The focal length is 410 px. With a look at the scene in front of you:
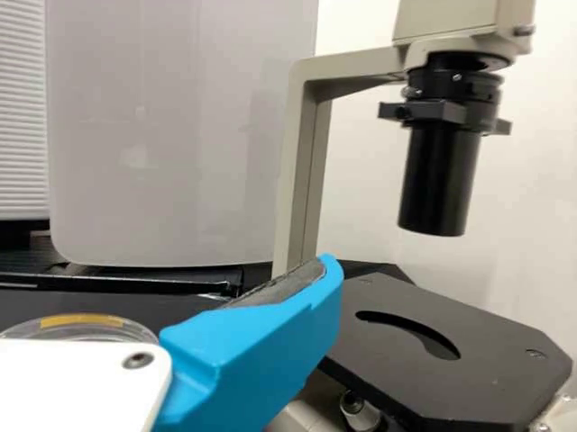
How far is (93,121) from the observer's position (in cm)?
41.0

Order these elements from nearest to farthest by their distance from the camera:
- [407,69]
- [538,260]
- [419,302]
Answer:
[407,69]
[419,302]
[538,260]

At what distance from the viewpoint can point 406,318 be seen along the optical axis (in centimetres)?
31.3

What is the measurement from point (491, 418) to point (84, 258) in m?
0.399

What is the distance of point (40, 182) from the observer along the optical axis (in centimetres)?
50.9

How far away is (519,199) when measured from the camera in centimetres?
64.7

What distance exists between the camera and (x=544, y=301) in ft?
1.928

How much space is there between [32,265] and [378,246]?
2.464 ft

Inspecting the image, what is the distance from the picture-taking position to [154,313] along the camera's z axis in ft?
1.128

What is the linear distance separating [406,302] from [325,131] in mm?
169

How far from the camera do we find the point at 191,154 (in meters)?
0.436

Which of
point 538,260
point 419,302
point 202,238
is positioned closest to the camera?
point 419,302

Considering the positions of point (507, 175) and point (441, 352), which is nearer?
point (441, 352)

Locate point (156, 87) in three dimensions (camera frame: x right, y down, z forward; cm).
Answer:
(-13.3, -12.9, 41.3)

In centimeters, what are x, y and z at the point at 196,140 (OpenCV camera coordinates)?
(-9.7, -8.0, 43.4)

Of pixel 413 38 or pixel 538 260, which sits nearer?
pixel 413 38

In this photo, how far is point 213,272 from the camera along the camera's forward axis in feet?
1.527

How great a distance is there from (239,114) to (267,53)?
0.225ft

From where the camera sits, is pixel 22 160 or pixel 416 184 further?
pixel 22 160

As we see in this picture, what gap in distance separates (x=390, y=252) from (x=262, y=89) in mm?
684

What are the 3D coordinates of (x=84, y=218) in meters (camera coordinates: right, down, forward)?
(-0.214, 0.003, 0.428)

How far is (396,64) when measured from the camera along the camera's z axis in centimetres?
28.0

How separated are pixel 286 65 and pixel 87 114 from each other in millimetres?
207
